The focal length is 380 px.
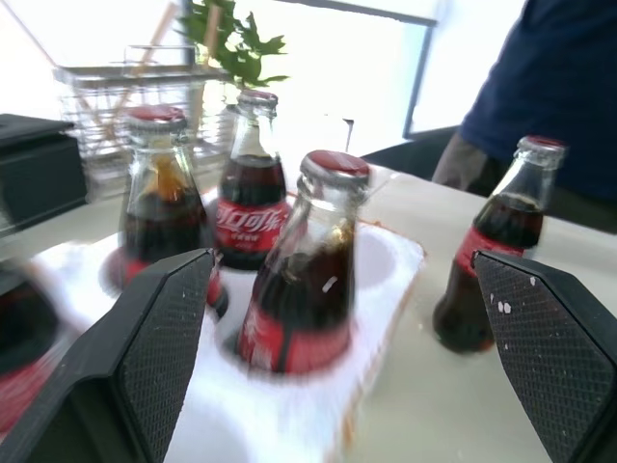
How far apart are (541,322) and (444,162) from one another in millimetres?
856

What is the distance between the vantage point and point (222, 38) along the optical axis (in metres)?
0.596

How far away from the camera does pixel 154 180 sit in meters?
0.186

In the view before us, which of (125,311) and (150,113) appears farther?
(150,113)

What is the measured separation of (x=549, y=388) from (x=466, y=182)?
841 millimetres

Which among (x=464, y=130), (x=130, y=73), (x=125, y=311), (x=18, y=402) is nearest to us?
(x=125, y=311)

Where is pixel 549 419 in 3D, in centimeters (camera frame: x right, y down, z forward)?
(4.6, 3.5, 7.1)

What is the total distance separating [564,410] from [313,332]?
10.9 cm

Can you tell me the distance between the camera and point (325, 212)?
158mm

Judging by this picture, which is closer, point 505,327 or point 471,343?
point 505,327

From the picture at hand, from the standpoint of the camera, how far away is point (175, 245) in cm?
19.6

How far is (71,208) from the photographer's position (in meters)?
0.455

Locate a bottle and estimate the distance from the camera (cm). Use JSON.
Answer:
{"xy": [249, 179], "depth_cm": 25.6}

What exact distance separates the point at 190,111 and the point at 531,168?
461 millimetres

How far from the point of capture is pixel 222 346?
17.9 centimetres

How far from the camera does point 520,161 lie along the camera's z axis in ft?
0.881

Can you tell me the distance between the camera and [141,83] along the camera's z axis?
18.34 inches

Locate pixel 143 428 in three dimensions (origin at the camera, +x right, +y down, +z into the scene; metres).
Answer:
(-0.027, 0.032, 0.062)
